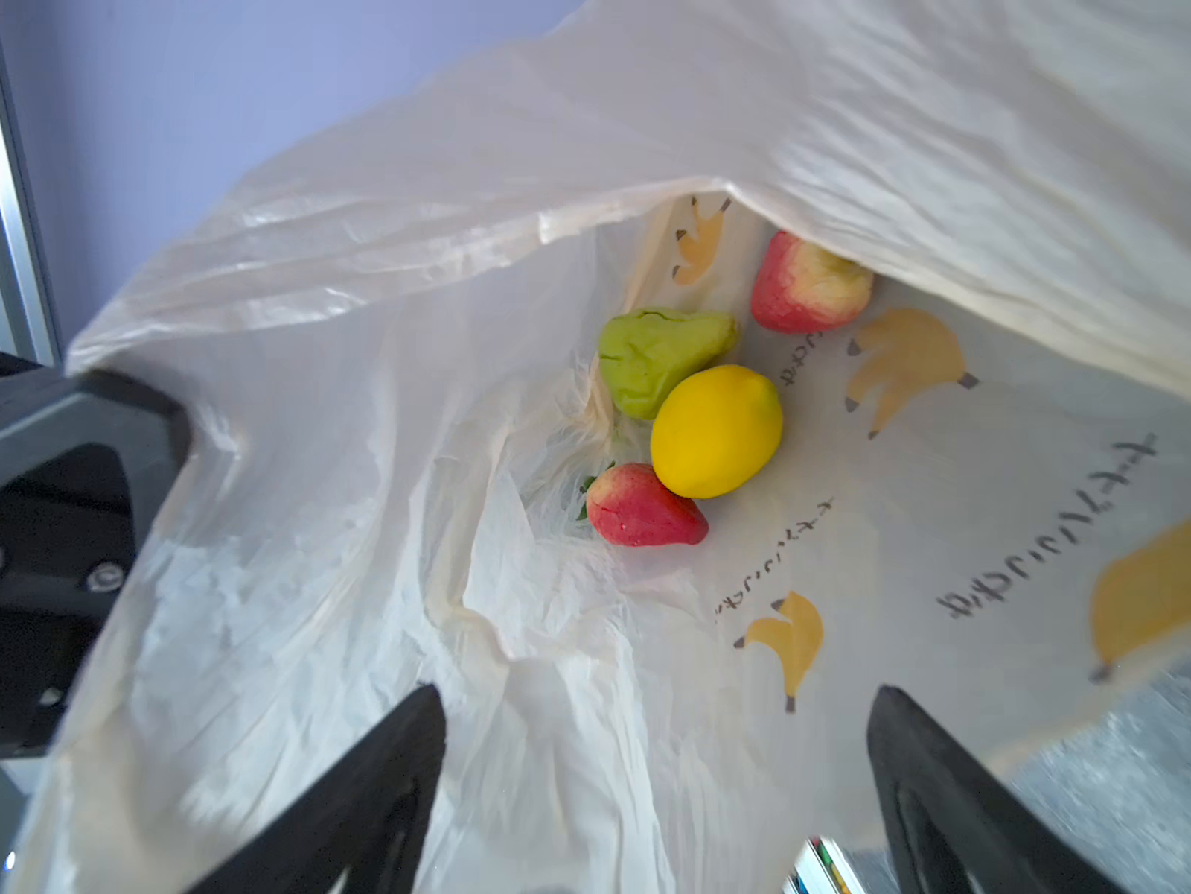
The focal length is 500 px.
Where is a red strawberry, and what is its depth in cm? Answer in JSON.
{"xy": [640, 507], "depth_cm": 29.3}
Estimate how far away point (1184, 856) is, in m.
0.166
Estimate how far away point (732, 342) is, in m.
0.297
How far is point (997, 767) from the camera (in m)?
0.152
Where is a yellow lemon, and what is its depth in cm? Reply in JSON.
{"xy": [712, 429], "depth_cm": 26.0}
